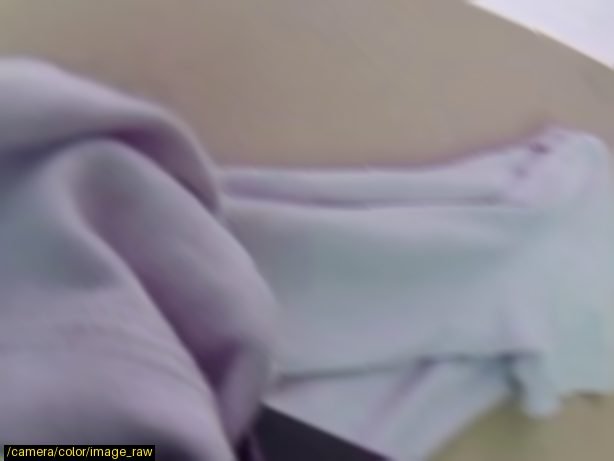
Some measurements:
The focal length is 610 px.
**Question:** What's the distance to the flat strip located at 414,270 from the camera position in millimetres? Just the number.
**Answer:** 332

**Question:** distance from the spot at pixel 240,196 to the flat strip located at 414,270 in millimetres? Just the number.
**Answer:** 105

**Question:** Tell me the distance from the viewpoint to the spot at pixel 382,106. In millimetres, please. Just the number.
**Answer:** 402

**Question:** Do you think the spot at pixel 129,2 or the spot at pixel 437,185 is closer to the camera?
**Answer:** spot at pixel 129,2

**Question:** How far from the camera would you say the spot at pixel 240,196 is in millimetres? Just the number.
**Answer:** 299

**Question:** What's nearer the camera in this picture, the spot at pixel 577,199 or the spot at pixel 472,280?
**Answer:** spot at pixel 472,280

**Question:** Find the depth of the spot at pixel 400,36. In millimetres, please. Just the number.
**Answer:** 453

